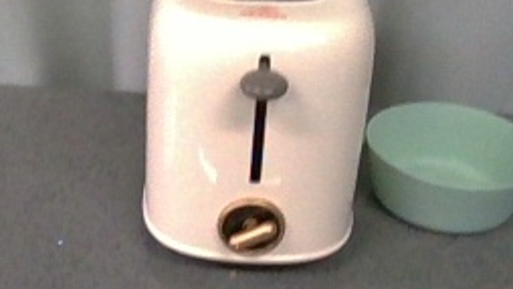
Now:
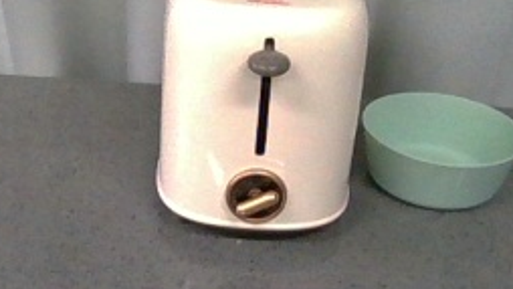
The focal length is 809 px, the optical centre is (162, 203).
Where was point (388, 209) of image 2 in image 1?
[396, 233]
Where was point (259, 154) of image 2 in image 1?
[254, 182]
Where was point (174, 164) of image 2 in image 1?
[162, 193]
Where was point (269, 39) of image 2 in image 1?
[264, 56]
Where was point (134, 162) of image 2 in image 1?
[119, 181]
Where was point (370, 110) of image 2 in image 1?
[375, 123]
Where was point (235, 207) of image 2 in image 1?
[228, 239]
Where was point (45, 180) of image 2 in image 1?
[22, 205]
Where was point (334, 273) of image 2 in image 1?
out of view
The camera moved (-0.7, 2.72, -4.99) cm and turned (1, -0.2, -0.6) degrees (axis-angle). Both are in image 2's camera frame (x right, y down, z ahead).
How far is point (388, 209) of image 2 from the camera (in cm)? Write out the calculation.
Match in image 1: (396, 233)
Lens distortion: small
Corrected for the turn = (396, 233) rotated by (-1, 0.2, 0.6) degrees = (399, 250)
Shift in y = 250 - 209 = 41 px
Pixels from centre = 250 - 203 = 47 px
Depth = (focal length * move down - pixels from centre * move ahead) / shift = (809 * 2.72 - 47 * (-4.99)) / 41 = (2200.48 - (-234.53)) / 41 = 2435.01 / 41 = 59.4 cm
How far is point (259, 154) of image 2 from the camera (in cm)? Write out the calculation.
Match in image 1: (254, 182)
Lens distortion: small
Corrected for the turn = (254, 182) rotated by (-1, 0.2, 0.6) degrees = (257, 197)
Shift in y = 197 - 154 = 43 px
Pixels from centre = 197 - 203 = -6 px
Depth = (focal length * move down - pixels from centre * move ahead) / shift = (809 * 2.72 - (-6) * (-4.99)) / 43 = (2200.48 - 29.94) / 43 = 2170.54 / 43 = 50.5 cm
